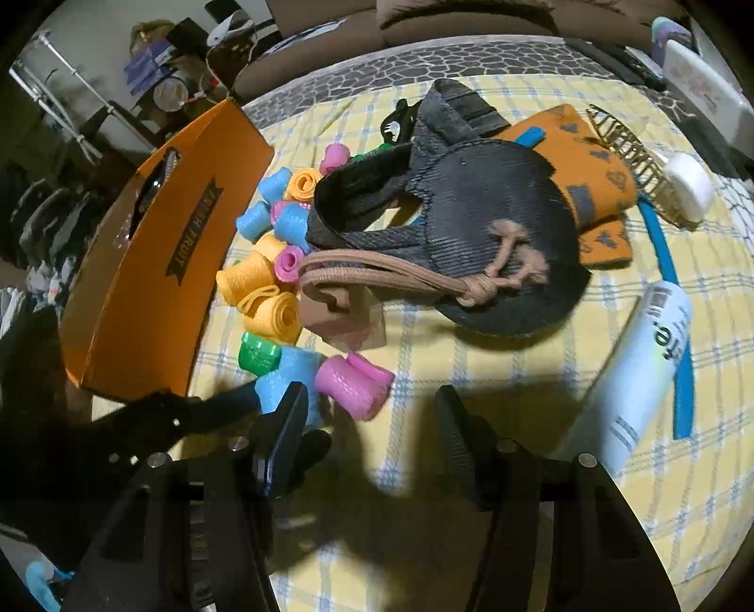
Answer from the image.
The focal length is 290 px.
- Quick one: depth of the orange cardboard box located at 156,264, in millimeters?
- I'd estimate 162mm.
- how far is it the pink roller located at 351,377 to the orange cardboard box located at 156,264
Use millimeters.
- They're about 158mm apart.
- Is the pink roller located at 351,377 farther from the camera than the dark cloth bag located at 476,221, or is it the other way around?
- The pink roller is more distant.
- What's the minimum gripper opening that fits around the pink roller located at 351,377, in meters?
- Roughly 0.037m.
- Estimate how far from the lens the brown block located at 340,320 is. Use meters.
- Looks like 0.121m.
